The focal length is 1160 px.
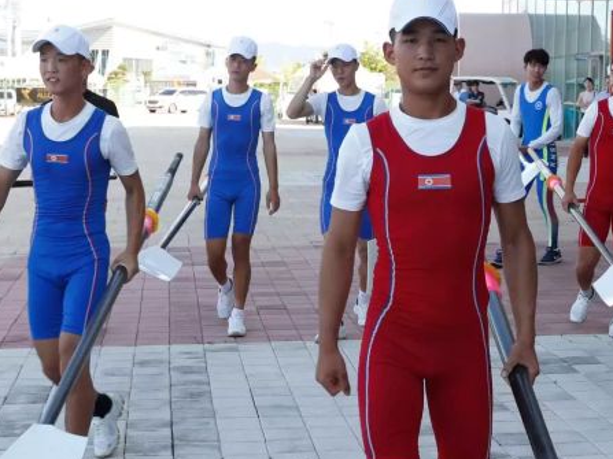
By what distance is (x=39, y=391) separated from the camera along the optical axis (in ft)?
21.0

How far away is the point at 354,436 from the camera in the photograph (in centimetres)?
560

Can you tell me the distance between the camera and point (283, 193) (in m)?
17.6

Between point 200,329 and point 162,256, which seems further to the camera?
point 200,329

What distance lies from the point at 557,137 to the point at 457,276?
23.9 feet

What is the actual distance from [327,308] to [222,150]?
14.8 feet

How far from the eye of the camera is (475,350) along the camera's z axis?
3.36m

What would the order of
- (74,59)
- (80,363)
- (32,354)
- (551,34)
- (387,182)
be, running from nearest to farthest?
1. (387,182)
2. (80,363)
3. (74,59)
4. (32,354)
5. (551,34)

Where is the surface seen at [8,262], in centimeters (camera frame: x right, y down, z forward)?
(-278, 31, 1099)

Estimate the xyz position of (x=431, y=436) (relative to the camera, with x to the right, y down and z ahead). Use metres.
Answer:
(0.60, 1.00, 5.60)

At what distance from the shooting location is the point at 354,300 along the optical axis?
9.05 m

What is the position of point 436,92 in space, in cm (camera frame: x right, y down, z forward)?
(37, -39, 331)

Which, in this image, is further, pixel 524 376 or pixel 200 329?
pixel 200 329

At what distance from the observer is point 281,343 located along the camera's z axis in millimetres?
7595

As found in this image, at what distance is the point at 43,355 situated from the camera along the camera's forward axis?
4.99 meters

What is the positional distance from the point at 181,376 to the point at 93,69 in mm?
2107

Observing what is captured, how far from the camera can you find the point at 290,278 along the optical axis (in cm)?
1003

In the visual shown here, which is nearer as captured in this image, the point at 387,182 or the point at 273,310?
the point at 387,182

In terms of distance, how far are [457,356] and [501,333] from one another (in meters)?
0.47

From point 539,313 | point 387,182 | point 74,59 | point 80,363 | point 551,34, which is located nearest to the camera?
point 387,182

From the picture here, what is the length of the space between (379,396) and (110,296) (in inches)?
56.9

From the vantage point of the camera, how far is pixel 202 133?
26.1ft

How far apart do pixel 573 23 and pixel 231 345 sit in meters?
25.4
